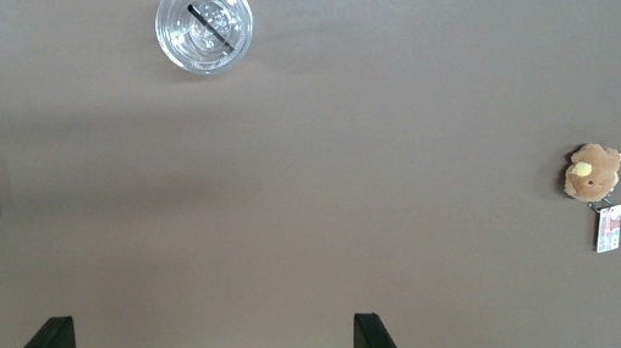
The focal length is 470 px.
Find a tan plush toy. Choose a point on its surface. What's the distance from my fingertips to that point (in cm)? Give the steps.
Where the fingertips would meet: pixel (215, 322), depth ≈ 16.4 cm
Tan plush toy: pixel (592, 174), depth ≈ 62.1 cm
Ahead = object depth - fingertip depth = 62.1 - 16.4 = 45.7 cm
Right of the fingertips ≈ 47.0 cm
Down from the fingertips ≈ -2.9 cm
Total distance = √(ahead² + right² + down²) = √(45.7² + 47.0² + (-2.9)²) = 65.6 cm
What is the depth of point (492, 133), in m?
0.64
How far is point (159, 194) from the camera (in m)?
0.67
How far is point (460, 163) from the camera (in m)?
0.65
